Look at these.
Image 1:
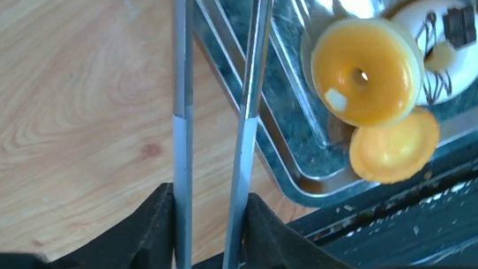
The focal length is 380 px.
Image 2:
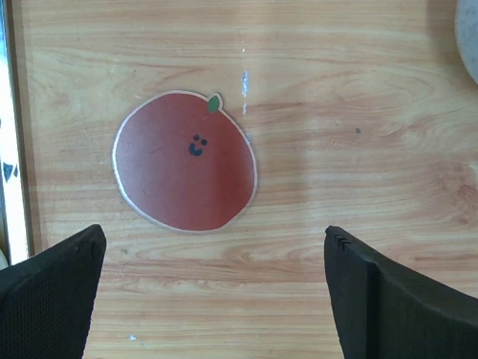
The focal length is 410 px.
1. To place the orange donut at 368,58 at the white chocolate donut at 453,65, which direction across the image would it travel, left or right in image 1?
right
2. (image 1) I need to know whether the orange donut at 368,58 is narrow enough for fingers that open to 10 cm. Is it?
yes
